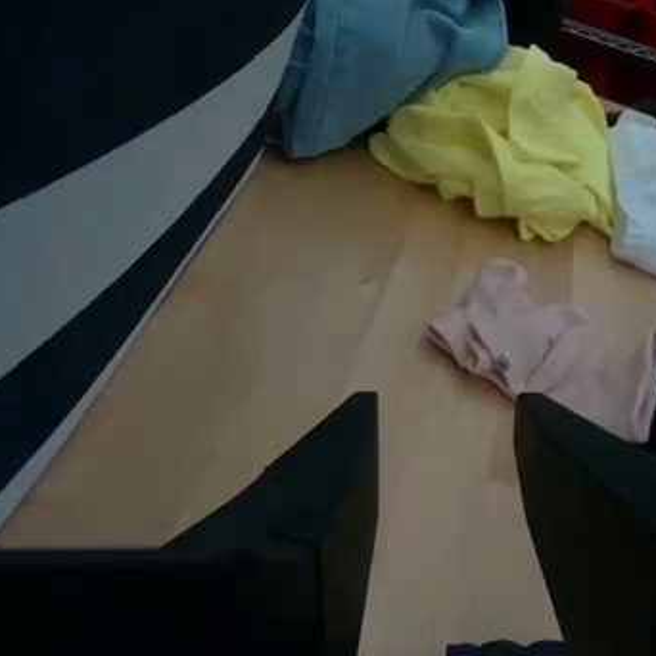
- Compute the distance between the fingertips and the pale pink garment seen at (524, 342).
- 28.8 centimeters.
